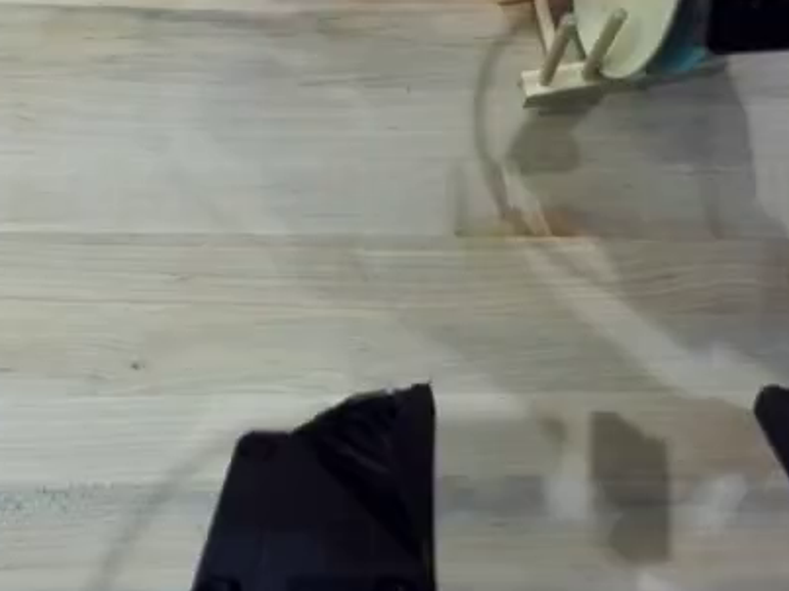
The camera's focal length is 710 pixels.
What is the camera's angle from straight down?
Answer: Roughly 13°
